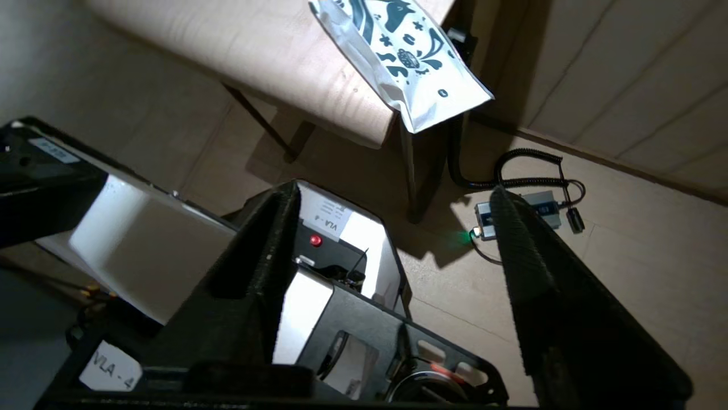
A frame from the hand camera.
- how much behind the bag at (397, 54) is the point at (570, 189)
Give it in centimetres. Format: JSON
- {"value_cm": 65.2}
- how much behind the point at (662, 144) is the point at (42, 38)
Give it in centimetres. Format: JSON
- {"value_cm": 80.0}
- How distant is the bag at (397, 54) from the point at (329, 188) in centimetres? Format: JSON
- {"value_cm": 85.0}
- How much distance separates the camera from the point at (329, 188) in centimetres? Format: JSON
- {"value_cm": 122.3}
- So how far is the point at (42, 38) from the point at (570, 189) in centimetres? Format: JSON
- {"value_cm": 222.2}
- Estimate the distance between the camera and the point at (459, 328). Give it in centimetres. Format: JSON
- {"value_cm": 105.5}
